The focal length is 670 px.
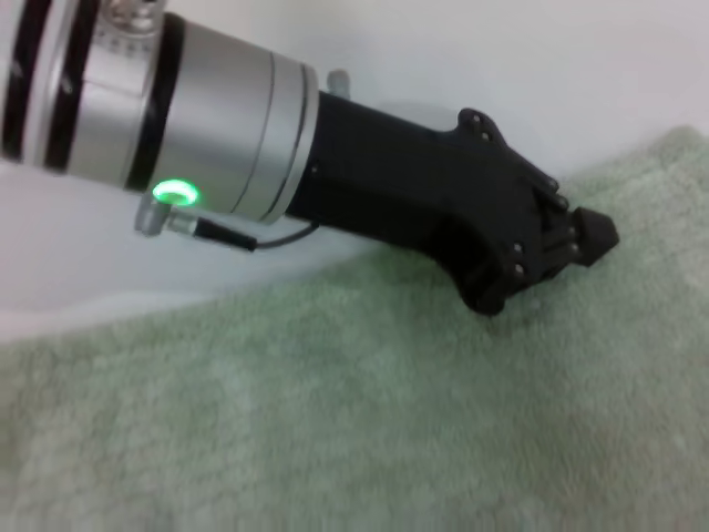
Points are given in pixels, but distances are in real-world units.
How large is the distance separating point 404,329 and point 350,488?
0.207 feet

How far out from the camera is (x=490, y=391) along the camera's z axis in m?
0.25

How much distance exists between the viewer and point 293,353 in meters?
0.26

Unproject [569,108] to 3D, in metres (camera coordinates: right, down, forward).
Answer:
(0.100, -0.077, 0.326)

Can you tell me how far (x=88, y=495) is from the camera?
233mm

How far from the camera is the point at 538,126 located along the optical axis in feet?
1.05

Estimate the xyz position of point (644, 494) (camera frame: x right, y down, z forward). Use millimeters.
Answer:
(97, 78, 233)

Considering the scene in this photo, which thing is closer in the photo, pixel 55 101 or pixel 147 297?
pixel 55 101

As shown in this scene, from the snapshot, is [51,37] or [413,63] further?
[413,63]

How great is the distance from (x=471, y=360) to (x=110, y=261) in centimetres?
15.3

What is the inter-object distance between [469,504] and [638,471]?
0.06 m

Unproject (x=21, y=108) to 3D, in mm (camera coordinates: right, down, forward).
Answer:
(-89, -42, 176)

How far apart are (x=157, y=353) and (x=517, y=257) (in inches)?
5.48

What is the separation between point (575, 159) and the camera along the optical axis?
1.017 ft

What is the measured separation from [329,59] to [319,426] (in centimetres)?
19.3

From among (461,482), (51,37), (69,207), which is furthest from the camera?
(69,207)

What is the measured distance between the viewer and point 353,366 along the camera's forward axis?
256 mm

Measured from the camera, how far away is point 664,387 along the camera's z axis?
9.92 inches

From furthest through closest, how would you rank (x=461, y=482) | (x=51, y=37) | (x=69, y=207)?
(x=69, y=207)
(x=461, y=482)
(x=51, y=37)

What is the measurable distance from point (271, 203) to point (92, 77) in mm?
63

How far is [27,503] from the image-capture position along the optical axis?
0.23 meters

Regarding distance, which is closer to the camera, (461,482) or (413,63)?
(461,482)

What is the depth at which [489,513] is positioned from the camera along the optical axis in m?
0.23
